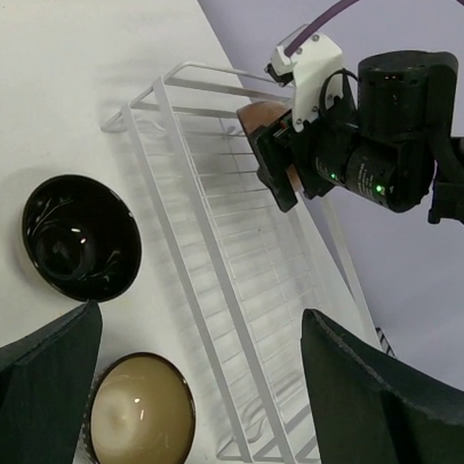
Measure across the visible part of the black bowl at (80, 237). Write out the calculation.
Real size ≈ 11.2 cm
Opposite edges: (34, 190), (129, 286)
Size in pixels = √((129 - 34)² + (286 - 190)²) = 135 px
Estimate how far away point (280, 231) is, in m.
0.72
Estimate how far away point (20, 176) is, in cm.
41.2
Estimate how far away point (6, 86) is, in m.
0.43
